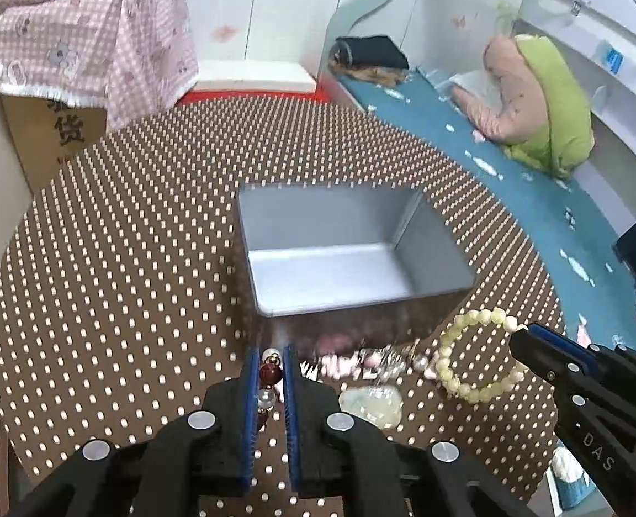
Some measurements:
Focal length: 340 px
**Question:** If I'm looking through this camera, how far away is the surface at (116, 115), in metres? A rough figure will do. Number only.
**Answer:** 0.73

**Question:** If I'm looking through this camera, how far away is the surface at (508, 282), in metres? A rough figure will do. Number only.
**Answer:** 0.33

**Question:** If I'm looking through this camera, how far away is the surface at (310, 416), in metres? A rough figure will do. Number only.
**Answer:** 0.08

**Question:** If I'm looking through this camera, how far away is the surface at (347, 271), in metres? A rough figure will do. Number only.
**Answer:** 0.28

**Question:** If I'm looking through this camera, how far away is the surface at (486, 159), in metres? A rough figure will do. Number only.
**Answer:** 1.21

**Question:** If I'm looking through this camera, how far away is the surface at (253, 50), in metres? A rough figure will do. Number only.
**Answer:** 1.45

